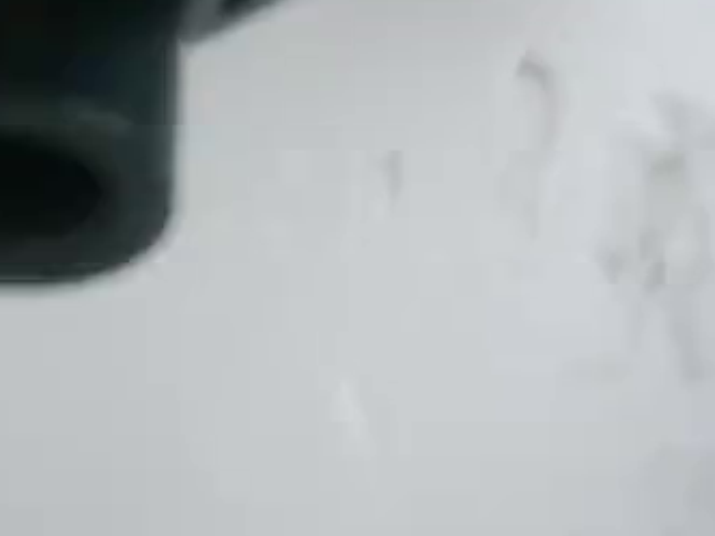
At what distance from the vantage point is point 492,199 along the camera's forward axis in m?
0.23

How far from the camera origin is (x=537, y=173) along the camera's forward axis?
0.23m

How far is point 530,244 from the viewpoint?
0.24 meters

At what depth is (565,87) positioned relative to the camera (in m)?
0.23

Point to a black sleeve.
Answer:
(3, 65)
